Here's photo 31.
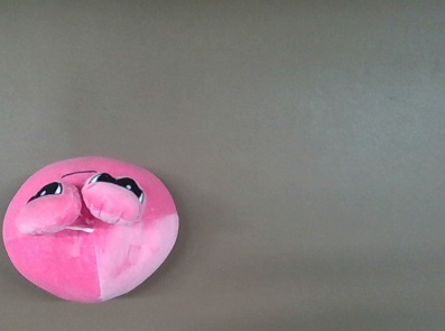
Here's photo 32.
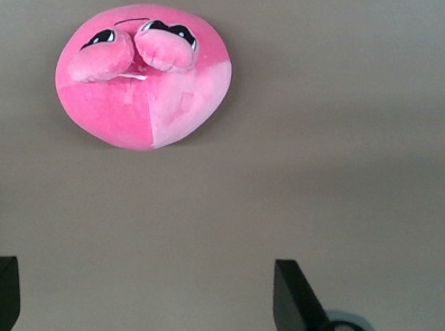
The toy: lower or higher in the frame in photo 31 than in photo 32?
lower
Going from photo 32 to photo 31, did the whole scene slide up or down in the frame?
down
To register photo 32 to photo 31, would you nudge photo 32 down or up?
down
